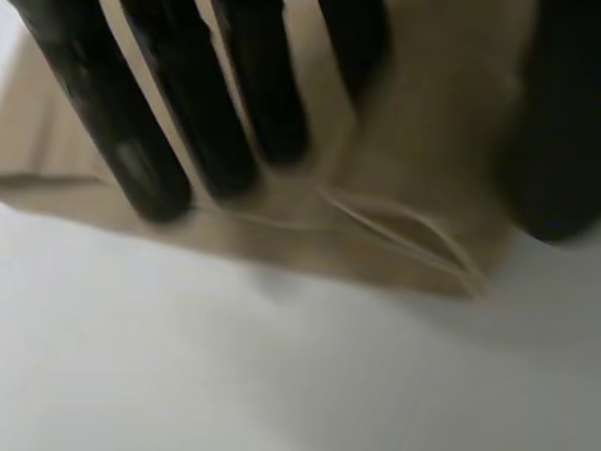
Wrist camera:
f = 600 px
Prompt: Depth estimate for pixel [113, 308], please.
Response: 341 mm

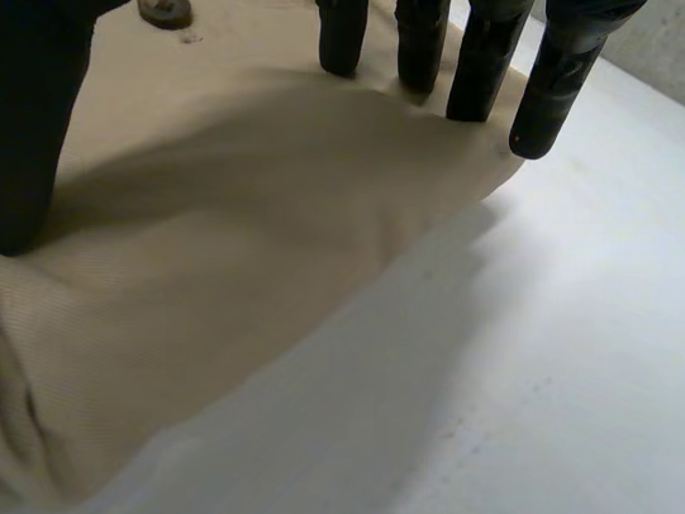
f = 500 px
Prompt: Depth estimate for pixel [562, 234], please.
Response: 355 mm

